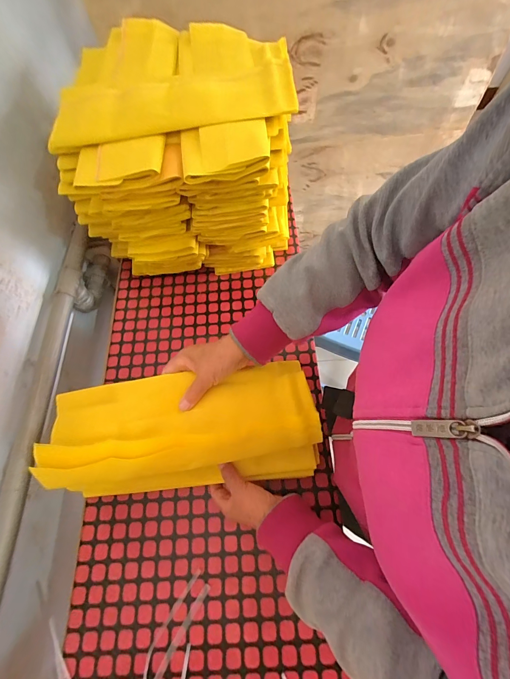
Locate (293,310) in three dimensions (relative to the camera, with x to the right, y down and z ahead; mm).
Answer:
(47, -35, 367)

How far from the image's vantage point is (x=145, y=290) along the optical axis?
0.662m

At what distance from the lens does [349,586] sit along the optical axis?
0.972ft

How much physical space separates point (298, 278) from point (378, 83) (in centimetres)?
87.8

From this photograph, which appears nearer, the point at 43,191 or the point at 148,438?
the point at 148,438

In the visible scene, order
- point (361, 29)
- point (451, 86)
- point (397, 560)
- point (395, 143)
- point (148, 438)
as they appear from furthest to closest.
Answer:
point (395, 143), point (451, 86), point (361, 29), point (148, 438), point (397, 560)

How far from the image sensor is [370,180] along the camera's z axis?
112.9cm

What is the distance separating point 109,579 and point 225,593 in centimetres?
17.9

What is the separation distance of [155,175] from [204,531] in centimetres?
53.2

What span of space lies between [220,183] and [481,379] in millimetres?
404

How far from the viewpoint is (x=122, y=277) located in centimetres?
68.1

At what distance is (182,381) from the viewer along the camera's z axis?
0.413m

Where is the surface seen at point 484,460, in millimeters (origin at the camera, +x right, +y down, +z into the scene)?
(125, 66, 164)

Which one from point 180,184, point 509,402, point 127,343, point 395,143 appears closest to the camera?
point 509,402

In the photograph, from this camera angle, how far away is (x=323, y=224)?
4.153 ft

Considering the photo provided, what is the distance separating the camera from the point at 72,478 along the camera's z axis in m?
0.379

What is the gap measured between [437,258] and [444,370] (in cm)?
8.6

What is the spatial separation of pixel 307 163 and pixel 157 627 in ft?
3.999

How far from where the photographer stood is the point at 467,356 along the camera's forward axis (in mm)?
187

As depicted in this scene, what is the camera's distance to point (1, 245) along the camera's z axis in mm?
514

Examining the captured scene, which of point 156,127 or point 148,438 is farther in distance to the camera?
point 156,127

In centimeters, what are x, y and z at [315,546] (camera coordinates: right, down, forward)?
(6.6, 22.4, 32.5)

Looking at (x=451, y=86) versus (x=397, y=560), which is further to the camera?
(x=451, y=86)
